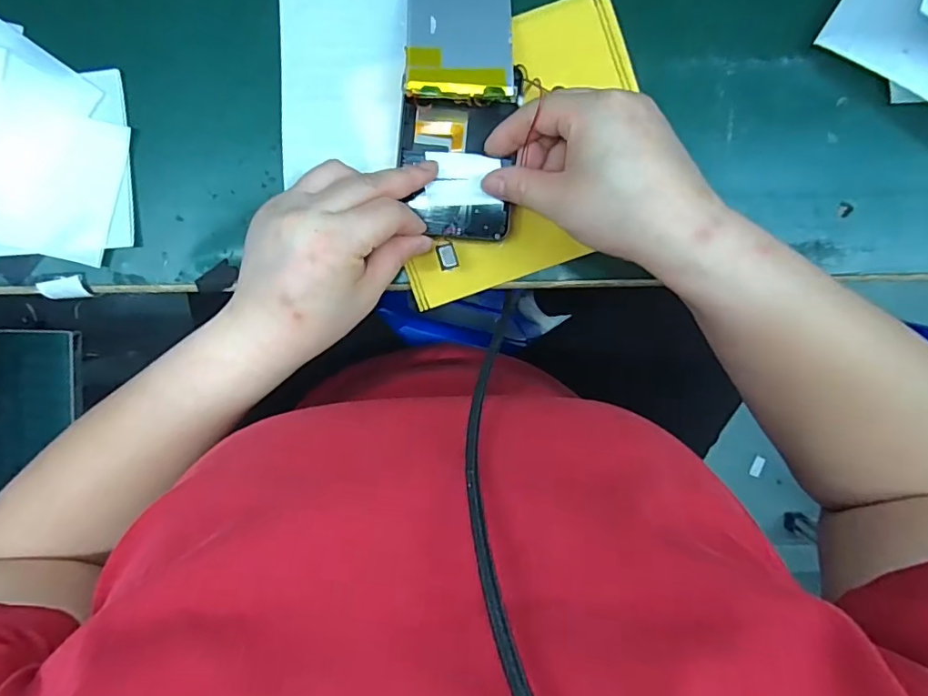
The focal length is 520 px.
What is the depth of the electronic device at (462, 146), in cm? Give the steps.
Edges: (457, 101), (457, 238)
True size ≈ 8.4 cm
Size in pixels = 238 - 101 = 137 px
Depth = focal length * true size / size in pixels = 520 * 8.4 / 137 = 31.9 cm
